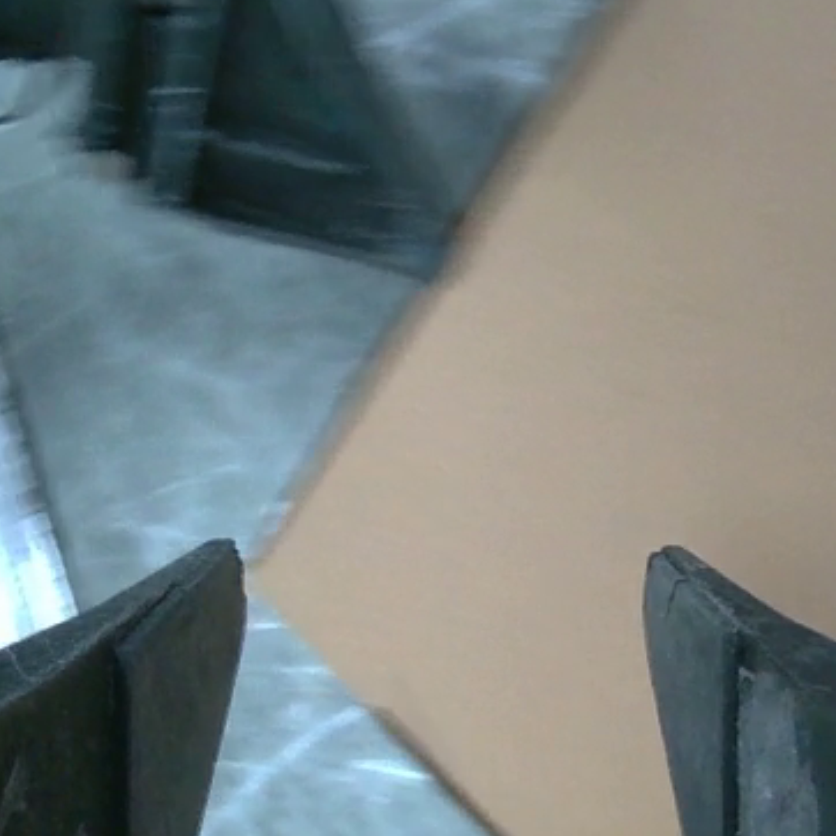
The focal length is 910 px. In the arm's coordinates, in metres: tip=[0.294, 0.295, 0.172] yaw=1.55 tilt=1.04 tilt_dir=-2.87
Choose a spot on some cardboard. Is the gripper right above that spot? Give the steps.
Cardboard: pixel (823, 305)
Going straight down, the gripper lands at: (629, 547)
Error right in the picture: about 0.049 m
Error up in the picture: about 0.060 m
Picture right, in the arm's axes = (cos(yaw), sin(yaw)) = (cos(1.55), sin(1.55)) = (0.021, 1.000)
Picture up, in the arm's axes = (-sin(yaw), cos(yaw)) = (-1.000, 0.021)
Move = error right * picture right + error up * picture up = 0.049 * (0.021, 1.000) + 0.060 * (-1.000, 0.021) = (-0.059, 0.050) m
Goal = tip + move = (0.294, 0.295) + (-0.059, 0.050) = (0.235, 0.345) m
Distance to move = sqrt((-0.059)^2 + 0.050^2) = 0.077 m
Lined up (within 0.02 m)? 0.077 >= 0.02, so no
